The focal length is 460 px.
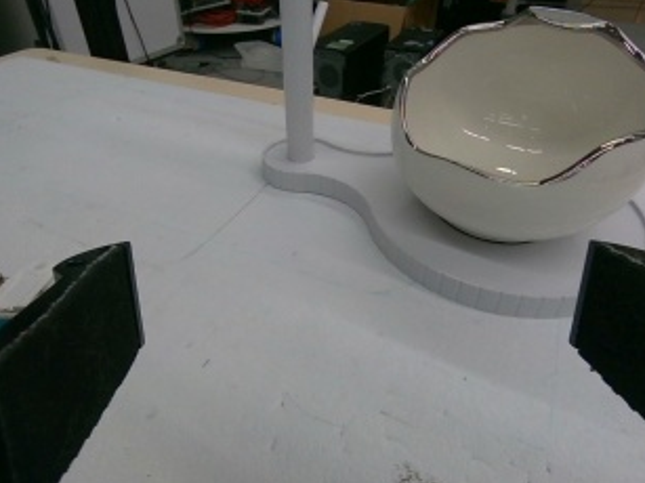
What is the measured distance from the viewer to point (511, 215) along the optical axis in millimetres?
220

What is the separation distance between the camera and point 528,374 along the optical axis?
21.0 centimetres

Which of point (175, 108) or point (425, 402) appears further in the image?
point (175, 108)

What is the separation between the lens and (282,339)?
22.5cm

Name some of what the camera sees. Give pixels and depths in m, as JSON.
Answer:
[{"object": "white egg-shaped bowl", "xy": [536, 127], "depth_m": 0.285}]

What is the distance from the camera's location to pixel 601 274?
8.7 centimetres

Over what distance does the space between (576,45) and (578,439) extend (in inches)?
7.69

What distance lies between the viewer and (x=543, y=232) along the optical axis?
228 mm

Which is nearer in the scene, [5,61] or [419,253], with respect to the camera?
[419,253]

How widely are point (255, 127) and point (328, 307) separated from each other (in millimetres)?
228

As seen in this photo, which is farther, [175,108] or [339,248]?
[175,108]

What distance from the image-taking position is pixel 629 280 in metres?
0.080

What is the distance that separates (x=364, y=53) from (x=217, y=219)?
141.7 cm

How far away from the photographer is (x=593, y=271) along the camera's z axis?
8.8 centimetres

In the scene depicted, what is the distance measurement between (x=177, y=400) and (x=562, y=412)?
0.165 meters

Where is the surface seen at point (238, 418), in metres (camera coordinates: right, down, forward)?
(-0.036, 0.075, 0.192)

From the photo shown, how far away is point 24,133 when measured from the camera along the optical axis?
40.4cm

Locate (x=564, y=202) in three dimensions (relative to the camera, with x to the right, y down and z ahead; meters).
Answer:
(0.109, -0.018, 0.210)
